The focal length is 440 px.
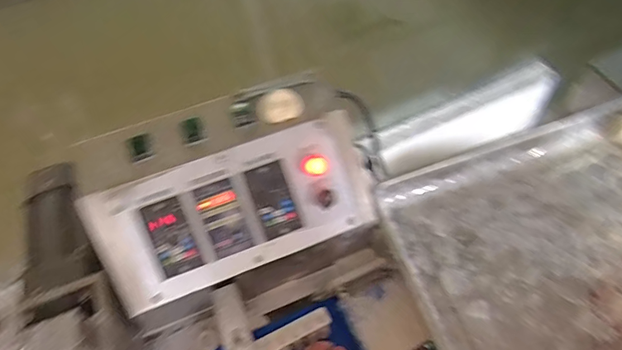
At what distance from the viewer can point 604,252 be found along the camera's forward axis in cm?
63.6

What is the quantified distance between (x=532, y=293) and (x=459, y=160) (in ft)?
0.733

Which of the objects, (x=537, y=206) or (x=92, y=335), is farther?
(x=537, y=206)

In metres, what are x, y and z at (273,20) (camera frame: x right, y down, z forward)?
(-0.123, -0.515, 1.466)

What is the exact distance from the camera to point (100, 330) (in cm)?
55.2

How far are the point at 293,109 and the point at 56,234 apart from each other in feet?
1.265

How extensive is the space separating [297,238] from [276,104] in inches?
7.38

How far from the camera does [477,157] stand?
2.363ft

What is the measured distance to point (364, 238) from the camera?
0.688 m

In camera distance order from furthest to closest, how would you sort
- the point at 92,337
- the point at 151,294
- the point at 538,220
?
the point at 538,220, the point at 151,294, the point at 92,337

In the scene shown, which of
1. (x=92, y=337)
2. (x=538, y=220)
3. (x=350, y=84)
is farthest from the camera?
(x=350, y=84)

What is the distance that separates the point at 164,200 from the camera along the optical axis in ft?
1.894

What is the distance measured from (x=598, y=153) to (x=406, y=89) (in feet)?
3.066

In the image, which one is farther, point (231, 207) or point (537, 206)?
point (537, 206)

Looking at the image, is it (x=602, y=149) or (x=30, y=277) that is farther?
(x=602, y=149)

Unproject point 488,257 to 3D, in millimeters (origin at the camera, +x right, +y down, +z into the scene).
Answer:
(265, 122, 655)

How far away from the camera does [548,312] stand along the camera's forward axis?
1.993ft

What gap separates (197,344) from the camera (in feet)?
2.202

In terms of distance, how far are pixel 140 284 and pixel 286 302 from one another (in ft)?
0.721

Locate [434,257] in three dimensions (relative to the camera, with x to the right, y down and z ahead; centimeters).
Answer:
(18.5, 12.4, 66.3)

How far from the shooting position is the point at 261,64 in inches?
63.82

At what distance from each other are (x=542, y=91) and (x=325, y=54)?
0.718 metres

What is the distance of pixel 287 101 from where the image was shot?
0.582m
